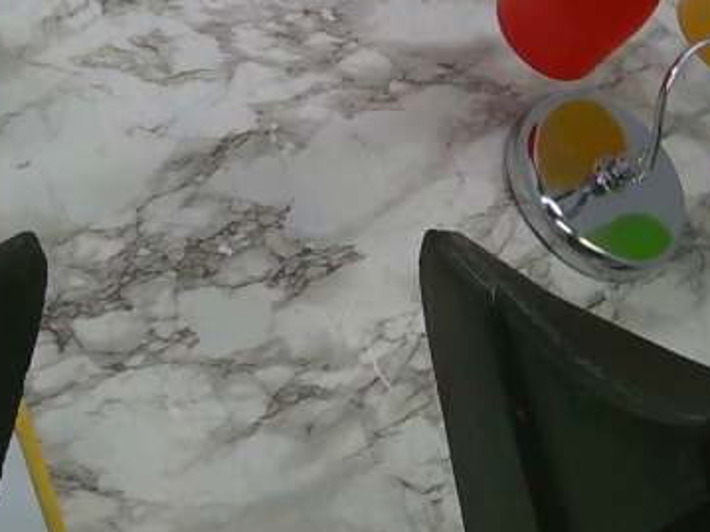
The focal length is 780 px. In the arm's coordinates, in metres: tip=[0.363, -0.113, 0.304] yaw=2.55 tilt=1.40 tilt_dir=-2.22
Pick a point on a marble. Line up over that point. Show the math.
Marble: at (248, 74)
Where the gripper would land: (73, 462)
Error right in the image ≈ 0.086 m
Error up in the image ≈ 0.248 m
Image right, in the arm's axes = (cos(yaw), sin(yaw)) = (cos(2.55), sin(2.55)) = (-0.830, 0.558)
Image up, in the arm's axes = (-sin(yaw), cos(yaw)) = (-0.558, -0.830)
Move = error right * image right + error up * image up = 0.086 * (-0.830, 0.558) + 0.248 * (-0.558, -0.830) = (-0.210, -0.158) m
New position = tip + move = (0.363, -0.113) + (-0.210, -0.158) = (0.153, -0.271) m
Length of the move = sqrt((-0.210)^2 + (-0.158)^2) = 0.263 m
Lined up before the move (within 0.02 m)? 0.263 >= 0.02, so no
